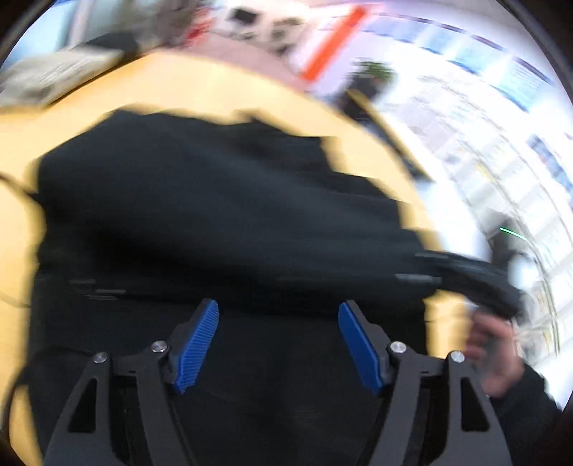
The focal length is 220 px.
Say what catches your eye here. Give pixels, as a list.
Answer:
- orange-red pillar [333, 43]

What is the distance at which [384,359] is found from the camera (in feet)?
0.235

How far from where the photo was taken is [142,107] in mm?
309

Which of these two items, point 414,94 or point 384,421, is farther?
point 414,94

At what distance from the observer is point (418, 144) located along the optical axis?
1.582 metres

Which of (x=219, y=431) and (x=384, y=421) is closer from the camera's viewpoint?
(x=384, y=421)

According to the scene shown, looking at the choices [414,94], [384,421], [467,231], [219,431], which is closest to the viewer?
[384,421]

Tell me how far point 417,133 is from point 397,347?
2232 millimetres

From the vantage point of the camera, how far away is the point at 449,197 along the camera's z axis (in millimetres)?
1299

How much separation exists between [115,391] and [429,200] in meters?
1.951

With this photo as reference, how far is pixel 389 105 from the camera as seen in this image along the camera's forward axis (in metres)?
1.895

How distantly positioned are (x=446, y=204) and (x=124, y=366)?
1.870 m

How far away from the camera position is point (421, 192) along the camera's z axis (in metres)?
1.543

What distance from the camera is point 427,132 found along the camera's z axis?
148.8 cm

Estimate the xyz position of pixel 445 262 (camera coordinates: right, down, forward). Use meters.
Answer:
(0.210, 0.022, 0.223)

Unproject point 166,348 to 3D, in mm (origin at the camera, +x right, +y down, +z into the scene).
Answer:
(-44, 40, 72)

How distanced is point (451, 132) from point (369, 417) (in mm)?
2044

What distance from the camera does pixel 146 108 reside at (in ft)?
1.028
